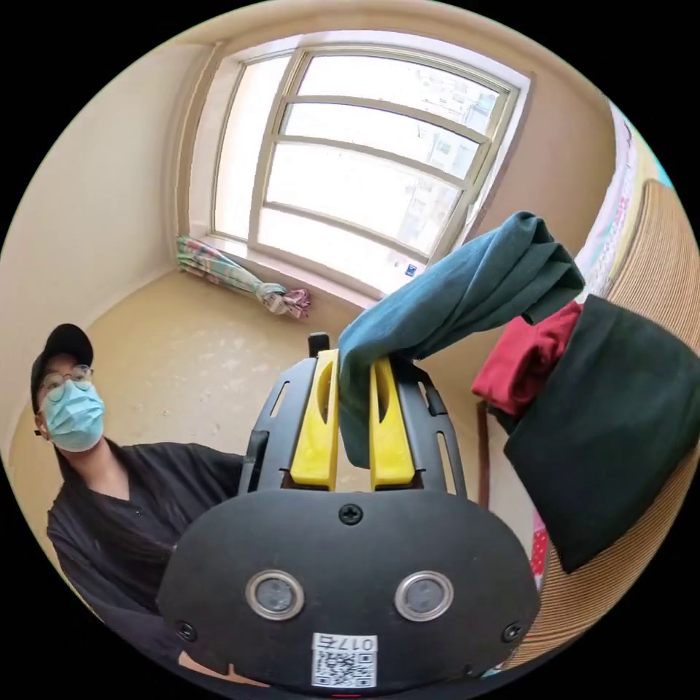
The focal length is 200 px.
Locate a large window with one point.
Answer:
[364,153]

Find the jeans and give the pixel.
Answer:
(467, 284)

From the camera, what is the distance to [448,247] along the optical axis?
3.236ft

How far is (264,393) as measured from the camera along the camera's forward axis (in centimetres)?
110.6
